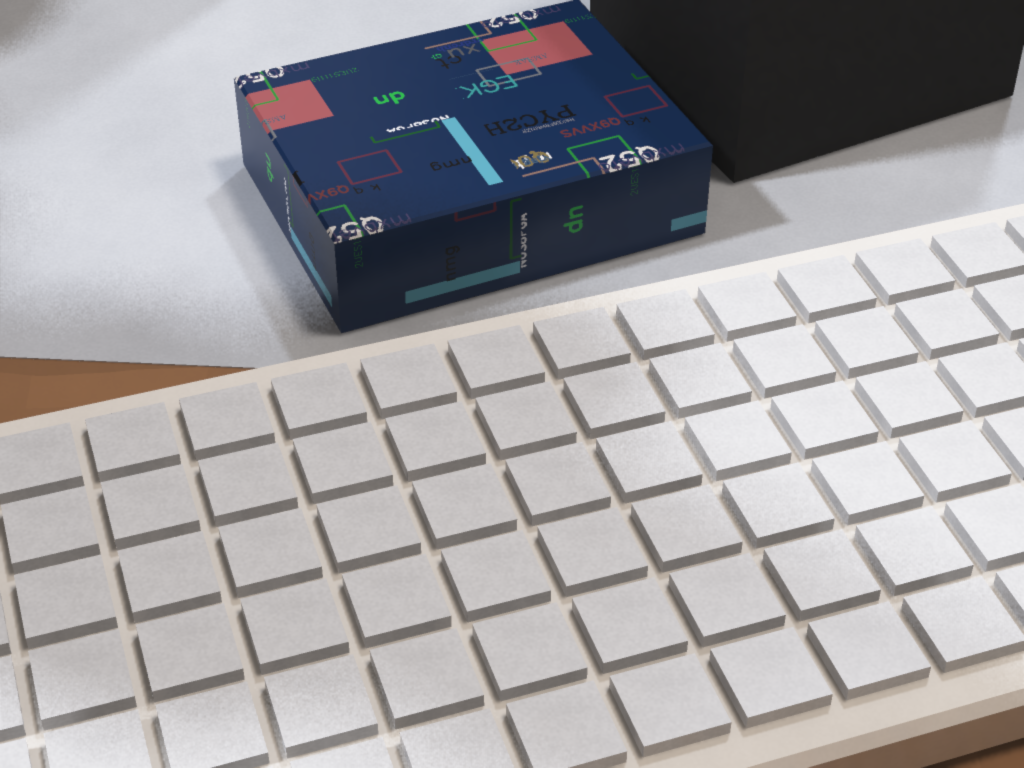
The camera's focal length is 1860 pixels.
**Question:** Find the depth of the box at (x=469, y=161). In millimeters, please.
**Answer:** 422 mm

**Question:** Give the depth of point (x=760, y=571) relative to the camera. In millimeters, please.
**Answer:** 346 mm

**Question:** Tell me the depth offset from point (x=867, y=663) to point (x=440, y=370). In millimeters, please.
**Answer:** 58 mm

